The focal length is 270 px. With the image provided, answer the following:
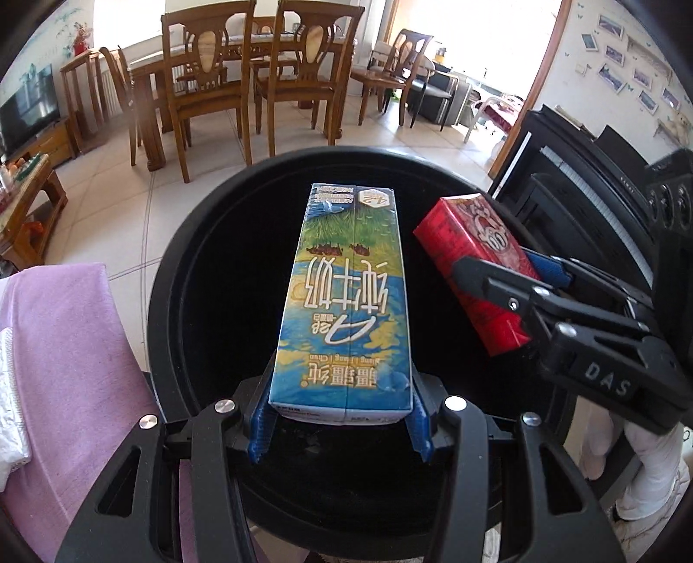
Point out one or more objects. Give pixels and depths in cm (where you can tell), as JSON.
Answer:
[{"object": "black piano", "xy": [607, 195]}, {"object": "red carton", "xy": [489, 315], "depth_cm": 13.2}, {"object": "pink cloth", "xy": [65, 368]}, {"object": "round black bin", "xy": [173, 277], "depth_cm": 11.2}]

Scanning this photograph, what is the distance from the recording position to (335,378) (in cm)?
8.0

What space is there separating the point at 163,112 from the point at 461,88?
2.941 m

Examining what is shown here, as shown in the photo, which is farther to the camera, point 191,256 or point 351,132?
point 351,132

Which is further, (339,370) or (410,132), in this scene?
(410,132)

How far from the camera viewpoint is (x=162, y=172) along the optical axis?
1332 mm

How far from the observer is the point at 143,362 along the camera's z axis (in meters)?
0.760

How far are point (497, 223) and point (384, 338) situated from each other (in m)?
0.103

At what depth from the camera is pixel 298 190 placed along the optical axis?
186 millimetres

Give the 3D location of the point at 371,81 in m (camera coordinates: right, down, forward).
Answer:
(0.262, -1.752, 1.733)

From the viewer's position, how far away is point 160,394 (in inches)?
3.24

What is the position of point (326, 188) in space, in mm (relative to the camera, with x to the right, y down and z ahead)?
(-7, -51, 126)

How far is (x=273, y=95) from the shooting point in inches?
45.03

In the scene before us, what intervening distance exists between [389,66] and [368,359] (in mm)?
2899

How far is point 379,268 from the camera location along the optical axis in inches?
3.90

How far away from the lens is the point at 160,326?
0.320 feet

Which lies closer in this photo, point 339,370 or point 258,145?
point 339,370

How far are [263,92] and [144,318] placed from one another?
135.5 cm
